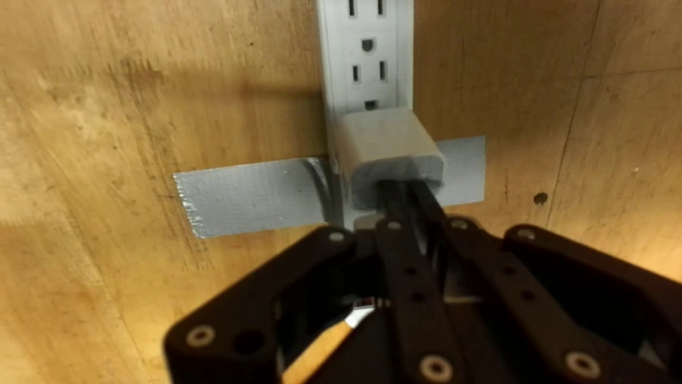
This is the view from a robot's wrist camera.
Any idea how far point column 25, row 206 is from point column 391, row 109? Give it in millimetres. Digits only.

220

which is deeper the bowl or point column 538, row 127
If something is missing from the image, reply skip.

skip

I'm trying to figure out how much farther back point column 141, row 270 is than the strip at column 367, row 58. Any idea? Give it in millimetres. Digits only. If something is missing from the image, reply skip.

76

